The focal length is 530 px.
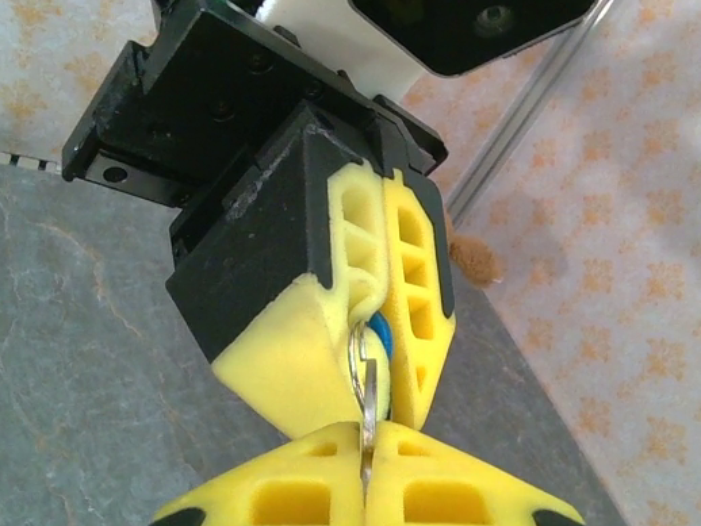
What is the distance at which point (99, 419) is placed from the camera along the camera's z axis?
1.456 feet

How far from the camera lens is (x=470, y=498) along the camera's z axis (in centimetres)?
7.1

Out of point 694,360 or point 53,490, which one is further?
point 694,360

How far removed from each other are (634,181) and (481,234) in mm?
285

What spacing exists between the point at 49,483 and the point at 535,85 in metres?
0.808

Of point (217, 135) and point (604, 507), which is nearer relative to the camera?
point (217, 135)

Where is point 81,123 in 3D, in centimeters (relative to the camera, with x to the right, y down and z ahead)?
(-7.0, -3.6, 13.8)

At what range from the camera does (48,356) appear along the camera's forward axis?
1.525 ft

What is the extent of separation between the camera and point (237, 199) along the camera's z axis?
4.94 inches

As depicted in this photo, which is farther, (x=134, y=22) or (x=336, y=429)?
(x=134, y=22)

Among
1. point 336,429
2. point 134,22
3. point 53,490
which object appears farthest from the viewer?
point 134,22

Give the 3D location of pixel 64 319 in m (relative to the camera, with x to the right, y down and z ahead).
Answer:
(-0.267, 0.053, 0.499)

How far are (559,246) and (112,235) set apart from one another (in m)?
0.609

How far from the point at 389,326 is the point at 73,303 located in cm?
48.4

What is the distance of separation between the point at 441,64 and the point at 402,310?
6.2cm

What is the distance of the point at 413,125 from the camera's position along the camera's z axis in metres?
0.170

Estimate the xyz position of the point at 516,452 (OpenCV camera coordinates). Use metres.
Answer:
(0.198, 0.226, 0.629)

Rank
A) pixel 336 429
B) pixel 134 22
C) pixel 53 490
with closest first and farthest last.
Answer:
pixel 336 429 → pixel 53 490 → pixel 134 22

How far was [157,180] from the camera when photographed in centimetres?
14.7

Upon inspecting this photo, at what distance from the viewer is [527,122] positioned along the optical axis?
861 millimetres

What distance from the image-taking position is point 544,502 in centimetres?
6.6

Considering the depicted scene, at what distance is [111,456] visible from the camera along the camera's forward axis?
426 mm

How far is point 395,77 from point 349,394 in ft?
0.326
